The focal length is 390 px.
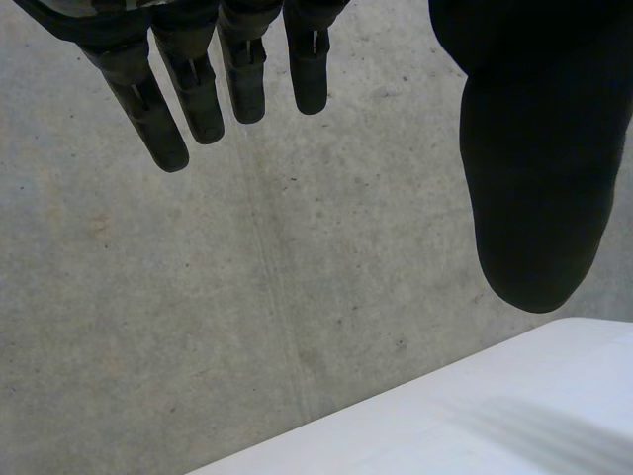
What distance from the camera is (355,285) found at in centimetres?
73.4

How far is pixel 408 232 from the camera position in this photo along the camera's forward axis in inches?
30.84

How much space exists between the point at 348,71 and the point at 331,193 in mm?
251

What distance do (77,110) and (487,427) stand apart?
2.495 feet

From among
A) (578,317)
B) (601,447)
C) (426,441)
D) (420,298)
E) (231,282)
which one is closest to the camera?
(601,447)

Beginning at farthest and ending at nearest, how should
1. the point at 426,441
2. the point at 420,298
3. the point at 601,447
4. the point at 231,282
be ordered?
1. the point at 420,298
2. the point at 231,282
3. the point at 426,441
4. the point at 601,447

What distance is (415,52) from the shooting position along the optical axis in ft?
2.714

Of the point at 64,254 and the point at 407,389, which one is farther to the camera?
the point at 407,389

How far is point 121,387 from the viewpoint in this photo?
1.926ft

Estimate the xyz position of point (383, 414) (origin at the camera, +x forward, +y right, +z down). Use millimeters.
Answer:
(641, 109, 287)

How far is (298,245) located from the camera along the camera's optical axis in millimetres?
703

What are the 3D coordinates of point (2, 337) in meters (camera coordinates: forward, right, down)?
(0.542, -0.444, 0.137)

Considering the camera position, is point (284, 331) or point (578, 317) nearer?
point (284, 331)

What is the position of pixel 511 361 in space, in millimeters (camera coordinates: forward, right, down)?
(722, 364, 226)

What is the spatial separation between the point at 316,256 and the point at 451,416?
33.7 cm

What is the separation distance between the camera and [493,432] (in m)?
0.508

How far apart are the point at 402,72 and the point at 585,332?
2.124ft

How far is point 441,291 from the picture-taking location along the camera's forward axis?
31.43 inches

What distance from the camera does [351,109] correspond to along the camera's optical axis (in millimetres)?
763

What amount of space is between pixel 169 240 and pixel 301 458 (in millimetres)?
391

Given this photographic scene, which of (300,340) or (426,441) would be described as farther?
(300,340)

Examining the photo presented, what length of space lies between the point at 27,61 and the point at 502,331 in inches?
39.33

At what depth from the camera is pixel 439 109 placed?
83.6 centimetres
